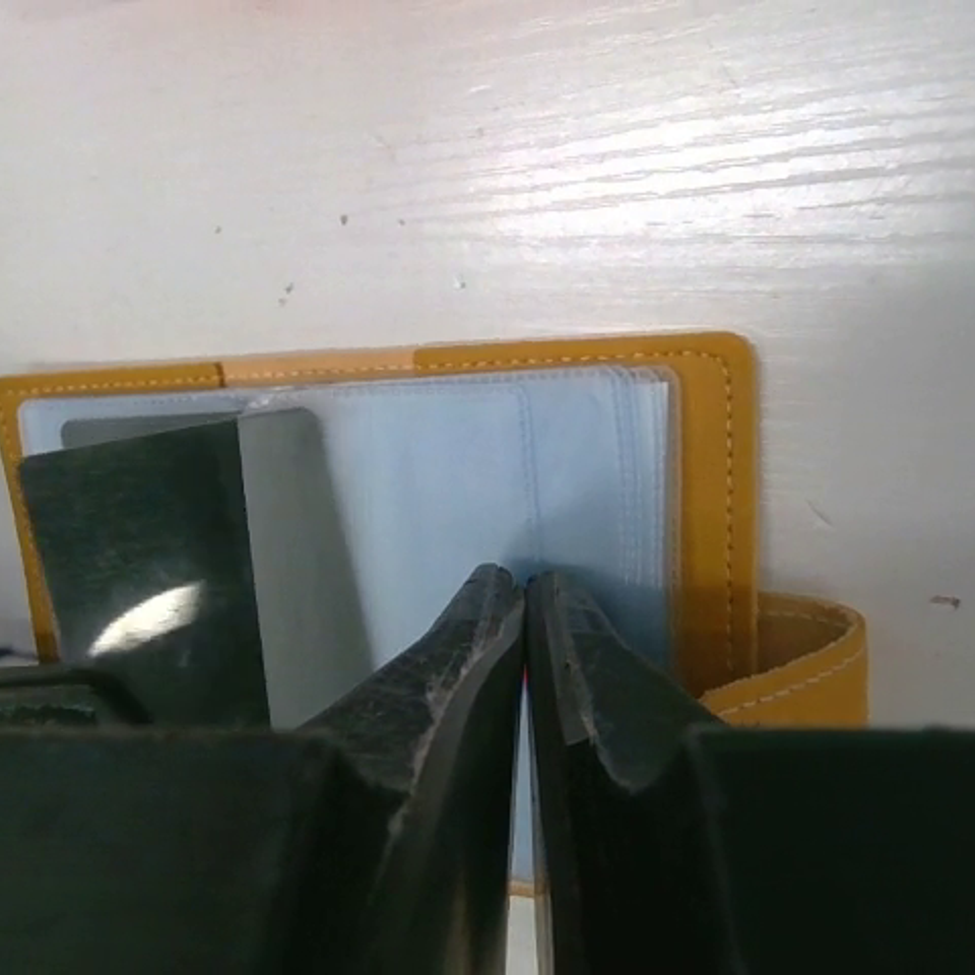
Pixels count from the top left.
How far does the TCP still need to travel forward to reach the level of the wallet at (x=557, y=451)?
1.5 cm.
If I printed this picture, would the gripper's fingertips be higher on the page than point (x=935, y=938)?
Yes.
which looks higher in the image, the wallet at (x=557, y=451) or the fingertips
The wallet at (x=557, y=451).
